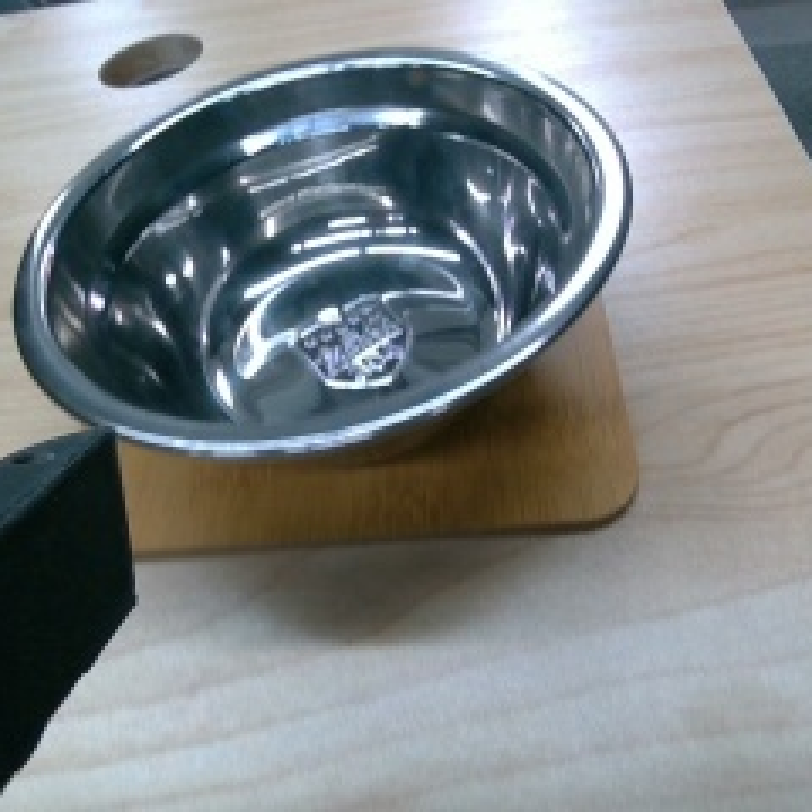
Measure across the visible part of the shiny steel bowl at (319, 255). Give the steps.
True size ≈ 12.7 cm
Edge pixels: (19, 332), (626, 180)
Size in pixels = sqrt((626 - 19)^2 + (332 - 180)^2) = 626 px
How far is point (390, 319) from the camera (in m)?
0.197
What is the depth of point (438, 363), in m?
0.186
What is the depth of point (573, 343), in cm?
18.7
